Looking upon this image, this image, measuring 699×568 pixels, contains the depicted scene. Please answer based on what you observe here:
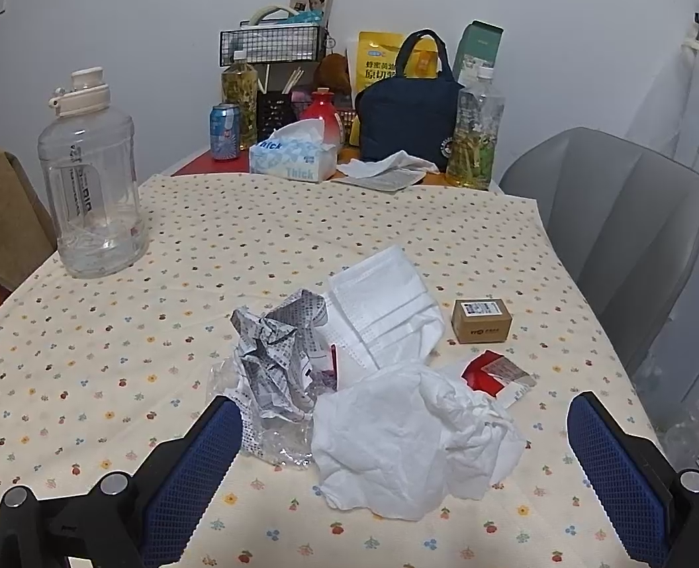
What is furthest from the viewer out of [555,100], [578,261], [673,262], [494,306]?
[555,100]

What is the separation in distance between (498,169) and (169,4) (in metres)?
1.125

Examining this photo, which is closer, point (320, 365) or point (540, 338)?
point (320, 365)

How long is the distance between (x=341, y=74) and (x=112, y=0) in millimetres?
842

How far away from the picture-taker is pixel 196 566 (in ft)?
0.571

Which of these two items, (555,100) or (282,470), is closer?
(282,470)

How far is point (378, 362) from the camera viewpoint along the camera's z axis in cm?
28.0

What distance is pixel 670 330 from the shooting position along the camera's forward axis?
3.348 feet

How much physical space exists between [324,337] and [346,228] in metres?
0.277

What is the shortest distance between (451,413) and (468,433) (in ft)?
0.052

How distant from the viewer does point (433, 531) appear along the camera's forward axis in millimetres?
202

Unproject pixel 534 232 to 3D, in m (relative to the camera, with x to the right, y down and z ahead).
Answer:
(0.284, -0.082, 0.580)

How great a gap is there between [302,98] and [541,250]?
0.727 m

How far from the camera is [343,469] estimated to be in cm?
20.8

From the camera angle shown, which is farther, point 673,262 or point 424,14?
point 424,14

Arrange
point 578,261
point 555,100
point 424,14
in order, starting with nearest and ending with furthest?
point 578,261 → point 424,14 → point 555,100

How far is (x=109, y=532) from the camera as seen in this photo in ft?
0.178

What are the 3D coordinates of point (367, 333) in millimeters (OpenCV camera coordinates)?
(12, 35, 287)

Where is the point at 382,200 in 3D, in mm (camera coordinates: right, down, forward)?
(51, -130, 629)

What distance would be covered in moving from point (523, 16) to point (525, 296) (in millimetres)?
930

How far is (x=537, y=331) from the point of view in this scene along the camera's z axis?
36.6 centimetres

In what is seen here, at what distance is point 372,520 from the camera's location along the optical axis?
0.209m

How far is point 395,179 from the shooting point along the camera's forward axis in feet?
2.367
